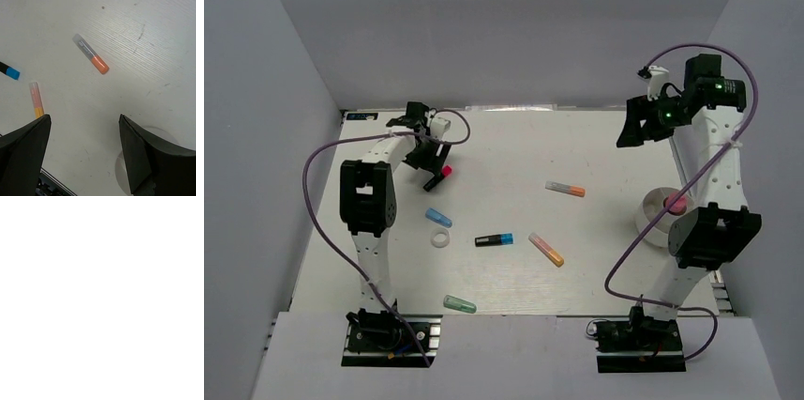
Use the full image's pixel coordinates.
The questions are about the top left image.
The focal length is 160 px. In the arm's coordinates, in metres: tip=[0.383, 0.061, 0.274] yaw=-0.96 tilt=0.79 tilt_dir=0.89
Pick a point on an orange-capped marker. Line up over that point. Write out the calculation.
Orange-capped marker: at (91, 54)
Going straight down, the gripper lands at: (118, 93)
Error right in the picture ~ -0.064 m
Error up in the picture ~ 0.095 m
Picture right, in the arm's axes = (cos(yaw), sin(yaw)) = (cos(-0.96), sin(-0.96)) = (0.574, -0.819)
Picture up, in the arm's axes = (-sin(yaw), cos(yaw)) = (0.819, 0.574)
Move = error right * picture right + error up * picture up = -0.064 * (0.574, -0.819) + 0.095 * (0.819, 0.574) = (0.041, 0.107) m
New position = tip + move = (0.383, 0.061) + (0.041, 0.107) = (0.424, 0.168) m
Length of the move = sqrt(0.041**2 + 0.107**2) = 0.115 m
Lined up already (within 0.02 m)? 0.115 >= 0.02, so no
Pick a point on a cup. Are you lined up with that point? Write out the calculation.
Cup: at (122, 172)
Going straight down, the gripper lands at: (118, 93)
Error right in the picture ~ 0.020 m
Error up in the picture ~ -0.185 m
Picture right, in the arm's axes = (cos(yaw), sin(yaw)) = (cos(-0.96), sin(-0.96)) = (0.574, -0.819)
Picture up, in the arm's axes = (-sin(yaw), cos(yaw)) = (0.819, 0.574)
Move = error right * picture right + error up * picture up = 0.020 * (0.574, -0.819) + (-0.185) * (0.819, 0.574) = (-0.140, -0.123) m
New position = tip + move = (0.383, 0.061) + (-0.140, -0.123) = (0.243, -0.062) m
Length of the move = sqrt((-0.140)**2 + (-0.123)**2) = 0.186 m
Lined up (within 0.02 m)? 0.186 >= 0.02, so no
